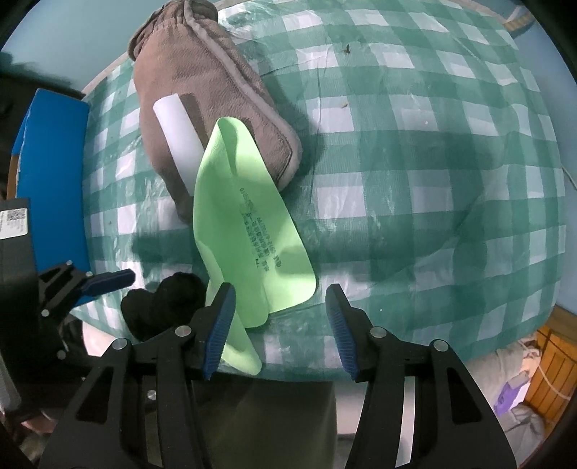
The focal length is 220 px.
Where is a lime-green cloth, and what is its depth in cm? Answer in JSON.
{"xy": [249, 245], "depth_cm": 15.4}
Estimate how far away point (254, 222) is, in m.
0.151
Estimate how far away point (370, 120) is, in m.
0.134
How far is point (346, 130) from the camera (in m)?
0.139
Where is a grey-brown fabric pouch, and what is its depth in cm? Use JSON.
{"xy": [221, 87], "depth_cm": 12.2}
